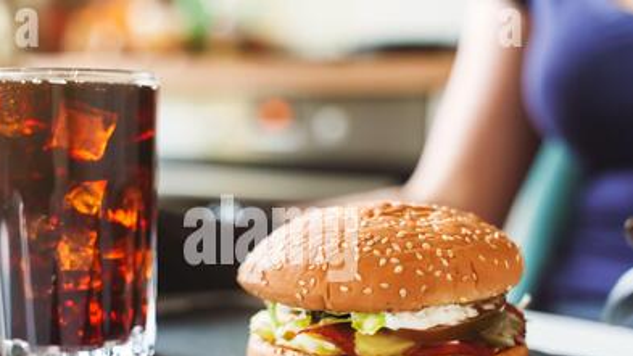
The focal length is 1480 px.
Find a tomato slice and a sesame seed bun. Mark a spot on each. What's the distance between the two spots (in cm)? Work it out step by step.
Tomato slice: pixel (450, 351), depth ≈ 58.1 cm
Sesame seed bun: pixel (380, 258), depth ≈ 57.7 cm
Gap in the image plane ≈ 4.6 cm
Depth gap = 58.1 - 57.7 = 0.4 cm
Distance = √(gap in the image plane² + depth gap²) = √(4.6² + 0.4²) = 4.6 cm
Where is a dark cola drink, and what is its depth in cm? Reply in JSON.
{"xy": [68, 215], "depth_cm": 60.1}
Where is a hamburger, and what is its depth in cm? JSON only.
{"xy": [387, 306], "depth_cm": 57.1}
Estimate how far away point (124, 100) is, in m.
0.60
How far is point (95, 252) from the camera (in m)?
0.61
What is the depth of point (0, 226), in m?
0.61
